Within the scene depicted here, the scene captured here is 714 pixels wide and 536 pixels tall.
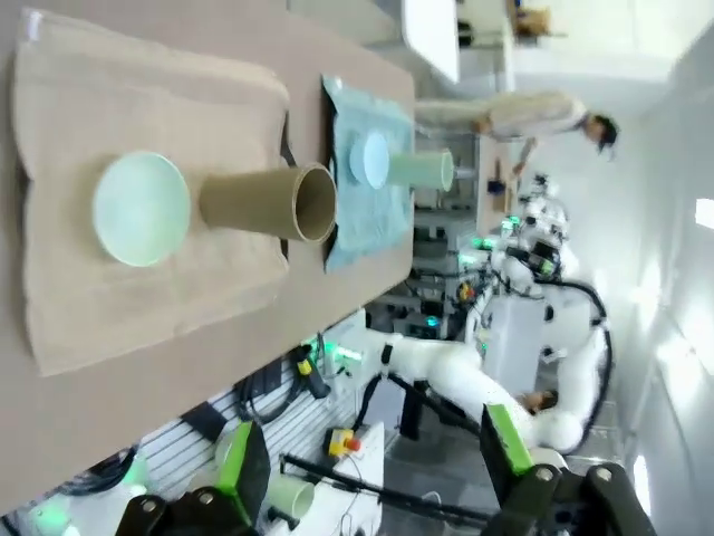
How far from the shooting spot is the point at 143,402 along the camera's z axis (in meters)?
0.481

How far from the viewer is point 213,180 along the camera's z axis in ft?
1.685

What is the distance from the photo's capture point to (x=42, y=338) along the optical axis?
0.334m

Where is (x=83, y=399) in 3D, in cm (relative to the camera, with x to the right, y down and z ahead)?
(-31.5, 14.4, 38.9)

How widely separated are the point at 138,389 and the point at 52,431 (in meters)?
0.142

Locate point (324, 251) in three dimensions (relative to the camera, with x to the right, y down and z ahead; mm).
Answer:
(-58, -53, 872)

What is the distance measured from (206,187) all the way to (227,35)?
24.2 cm

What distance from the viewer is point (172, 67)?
437 millimetres

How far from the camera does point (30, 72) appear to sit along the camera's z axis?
0.265m

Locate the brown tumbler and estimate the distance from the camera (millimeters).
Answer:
(269, 202), 447 millimeters

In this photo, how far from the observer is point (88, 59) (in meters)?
0.324

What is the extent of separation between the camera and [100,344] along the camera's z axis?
411mm

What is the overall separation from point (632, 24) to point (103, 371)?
508.6cm

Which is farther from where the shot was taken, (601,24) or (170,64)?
(601,24)

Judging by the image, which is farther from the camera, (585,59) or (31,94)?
(585,59)

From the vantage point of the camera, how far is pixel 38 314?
0.327 m

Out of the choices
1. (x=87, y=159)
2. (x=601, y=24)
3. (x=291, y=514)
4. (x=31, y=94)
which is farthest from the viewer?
(x=601, y=24)

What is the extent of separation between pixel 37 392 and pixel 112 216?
21.2 cm
